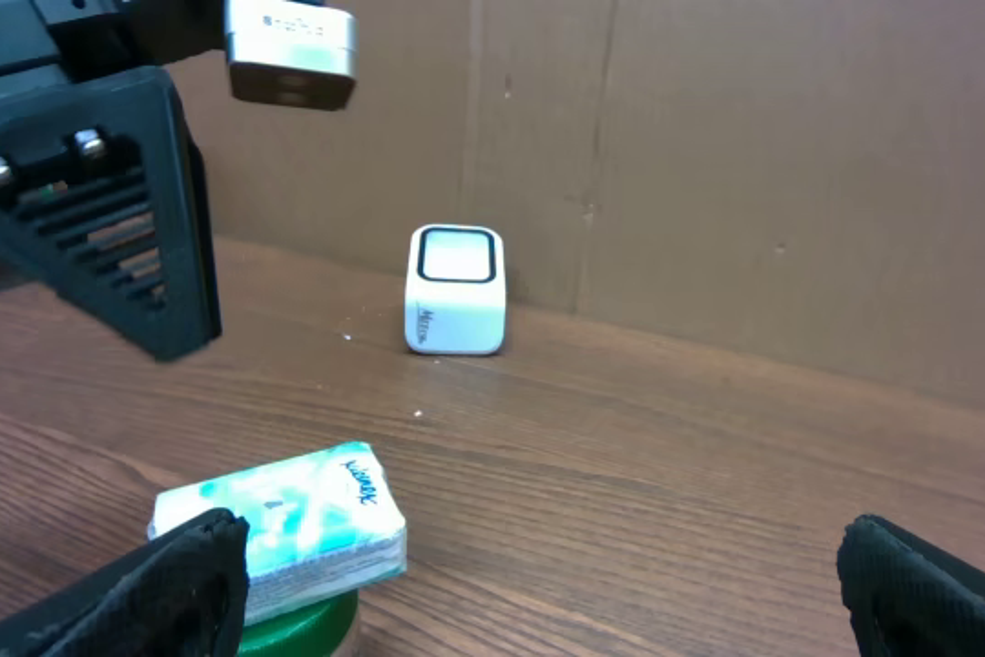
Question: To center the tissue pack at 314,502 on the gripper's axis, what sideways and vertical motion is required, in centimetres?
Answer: Left: 8.5 cm, then down: 7.0 cm.

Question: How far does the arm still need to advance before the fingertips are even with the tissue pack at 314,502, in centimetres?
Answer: 8.9 cm.

